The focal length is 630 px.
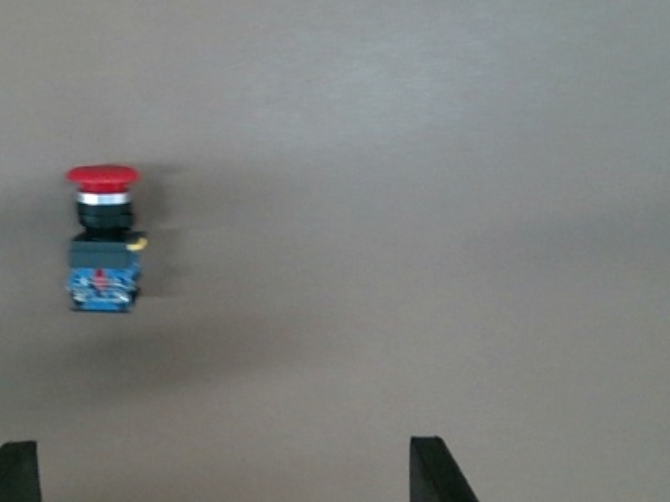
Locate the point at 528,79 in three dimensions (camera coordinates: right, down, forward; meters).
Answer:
(0.109, -0.098, 0.367)

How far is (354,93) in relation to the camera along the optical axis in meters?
0.356

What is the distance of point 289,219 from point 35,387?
18.4cm

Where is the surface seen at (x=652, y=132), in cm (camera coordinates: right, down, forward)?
(18.2, -6.9, 38.1)

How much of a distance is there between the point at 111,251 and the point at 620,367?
1.017 feet

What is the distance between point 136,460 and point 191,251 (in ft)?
0.444

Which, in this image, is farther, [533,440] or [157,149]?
[533,440]

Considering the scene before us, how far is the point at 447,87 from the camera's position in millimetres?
362

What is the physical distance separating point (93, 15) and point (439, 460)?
0.303 m

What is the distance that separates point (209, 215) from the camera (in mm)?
360

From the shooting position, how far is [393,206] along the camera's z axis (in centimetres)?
37.1

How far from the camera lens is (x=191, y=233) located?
361 mm

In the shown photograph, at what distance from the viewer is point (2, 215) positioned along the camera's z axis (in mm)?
346

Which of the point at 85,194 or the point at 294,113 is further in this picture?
the point at 294,113

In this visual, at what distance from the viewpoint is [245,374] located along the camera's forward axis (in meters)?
0.380

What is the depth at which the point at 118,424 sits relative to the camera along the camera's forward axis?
37.6cm

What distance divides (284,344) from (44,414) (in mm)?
152

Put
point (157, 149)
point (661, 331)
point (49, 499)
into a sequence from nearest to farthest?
point (157, 149)
point (49, 499)
point (661, 331)

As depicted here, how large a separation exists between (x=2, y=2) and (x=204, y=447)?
28.4cm

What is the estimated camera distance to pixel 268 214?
0.364 meters

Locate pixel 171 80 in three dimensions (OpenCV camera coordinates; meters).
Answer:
(-0.092, -0.096, 0.343)

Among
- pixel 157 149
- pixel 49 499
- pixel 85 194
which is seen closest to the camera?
pixel 85 194

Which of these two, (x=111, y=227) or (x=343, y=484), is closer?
(x=111, y=227)
